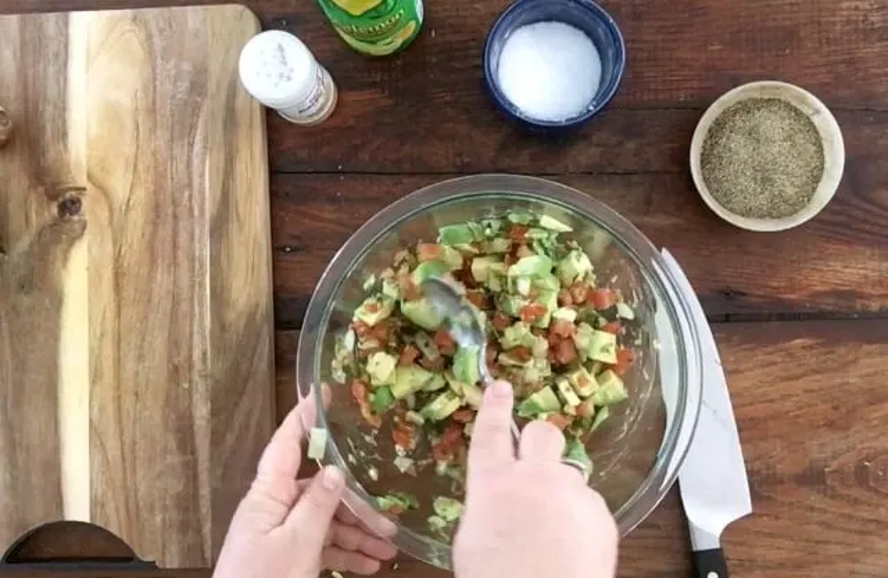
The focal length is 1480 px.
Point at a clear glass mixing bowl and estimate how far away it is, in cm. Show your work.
Position in the image: (616, 261)
Endpoints: (308, 313), (699, 377)
Size in pixels = √((699 - 308)² + (377 - 313)²) = 396 px
True size ≈ 24.6 cm
Depth = focal length · true size / size in pixels = 1480 · 24.6 / 396 = 91.9 cm
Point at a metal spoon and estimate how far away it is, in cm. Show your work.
Position in the image: (461, 326)
Endpoints: (433, 277), (519, 438)
Size in pixels = √((519 - 433)² + (438 - 277)²) = 183 px
True size ≈ 11.1 cm
Depth = focal length · true size / size in pixels = 1480 · 11.1 / 183 = 89.8 cm
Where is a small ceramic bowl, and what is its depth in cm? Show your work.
Position in the image: (826, 137)
Endpoints: (691, 149), (844, 154)
Size in pixels = √((844 - 691)² + (154 - 149)²) = 153 px
True size ≈ 9.9 cm
Depth = focal length · true size / size in pixels = 1480 · 9.9 / 153 = 95.8 cm
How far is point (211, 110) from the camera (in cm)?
96.5
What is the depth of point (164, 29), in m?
0.97
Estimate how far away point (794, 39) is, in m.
0.98
